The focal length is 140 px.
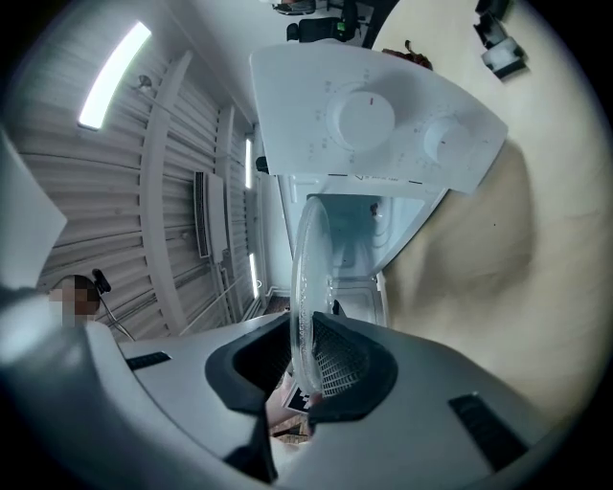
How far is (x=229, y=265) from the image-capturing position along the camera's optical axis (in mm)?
3058

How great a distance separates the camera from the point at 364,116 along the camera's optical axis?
68 millimetres

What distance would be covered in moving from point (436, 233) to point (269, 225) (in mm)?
4641

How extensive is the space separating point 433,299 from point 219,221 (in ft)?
10.028

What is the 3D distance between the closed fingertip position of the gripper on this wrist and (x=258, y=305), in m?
4.840

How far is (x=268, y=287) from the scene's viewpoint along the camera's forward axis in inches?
198.54

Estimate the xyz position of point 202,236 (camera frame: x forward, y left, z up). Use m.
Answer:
(2.120, 1.705, 0.111)

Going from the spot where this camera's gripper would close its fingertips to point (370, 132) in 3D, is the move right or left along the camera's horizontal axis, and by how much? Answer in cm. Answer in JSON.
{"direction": "right", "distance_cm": 5.0}

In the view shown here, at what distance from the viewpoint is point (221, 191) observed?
256.5 cm

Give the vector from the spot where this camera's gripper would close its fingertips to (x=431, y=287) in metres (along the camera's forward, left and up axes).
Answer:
(0.101, -0.236, -0.027)

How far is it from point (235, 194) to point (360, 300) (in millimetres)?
4121

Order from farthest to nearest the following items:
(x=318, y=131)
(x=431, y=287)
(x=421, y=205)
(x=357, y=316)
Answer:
(x=357, y=316) > (x=431, y=287) > (x=421, y=205) > (x=318, y=131)

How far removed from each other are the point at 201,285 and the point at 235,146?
3.484 metres

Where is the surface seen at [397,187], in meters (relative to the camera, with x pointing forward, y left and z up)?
(0.154, -0.113, 0.069)

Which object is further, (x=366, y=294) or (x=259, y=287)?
(x=259, y=287)

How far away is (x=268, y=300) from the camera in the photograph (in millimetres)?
4695

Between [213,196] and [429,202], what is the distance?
2.914 metres

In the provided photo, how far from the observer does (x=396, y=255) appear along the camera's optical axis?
11.73 inches

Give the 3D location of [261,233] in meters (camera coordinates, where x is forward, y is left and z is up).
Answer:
(4.252, 1.327, 0.316)

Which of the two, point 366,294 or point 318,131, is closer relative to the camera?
point 318,131

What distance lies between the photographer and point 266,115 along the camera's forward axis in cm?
7.6

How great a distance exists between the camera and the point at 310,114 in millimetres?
77

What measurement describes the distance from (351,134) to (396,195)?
12.2cm

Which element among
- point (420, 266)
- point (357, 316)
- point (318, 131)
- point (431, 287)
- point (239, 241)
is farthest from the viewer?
point (239, 241)

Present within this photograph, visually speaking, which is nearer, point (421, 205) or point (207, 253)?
point (421, 205)

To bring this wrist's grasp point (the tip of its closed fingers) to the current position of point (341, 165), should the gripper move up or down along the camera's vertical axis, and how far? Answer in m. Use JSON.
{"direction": "up", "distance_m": 0.118}

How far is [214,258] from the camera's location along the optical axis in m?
2.408
